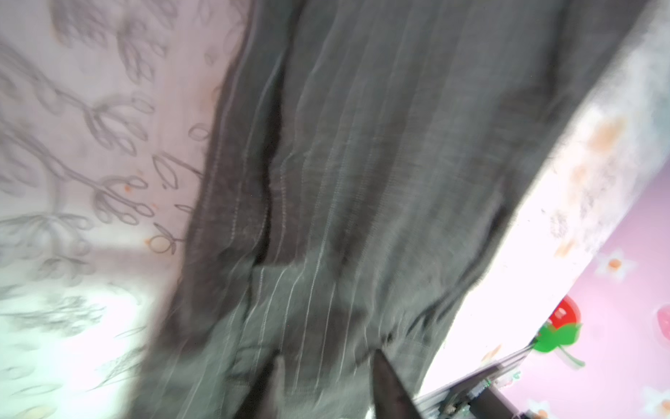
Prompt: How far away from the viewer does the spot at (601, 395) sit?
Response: About 53.2 centimeters.

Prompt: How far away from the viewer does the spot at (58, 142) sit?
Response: About 6.7 centimeters.

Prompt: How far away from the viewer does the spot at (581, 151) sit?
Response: About 26.2 centimeters.

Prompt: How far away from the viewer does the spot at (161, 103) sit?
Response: About 7.5 centimeters.

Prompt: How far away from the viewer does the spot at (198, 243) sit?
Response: About 9.6 centimeters.

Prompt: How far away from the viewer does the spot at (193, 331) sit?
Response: About 10.9 centimeters.

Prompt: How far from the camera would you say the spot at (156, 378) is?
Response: About 11.0 centimeters.

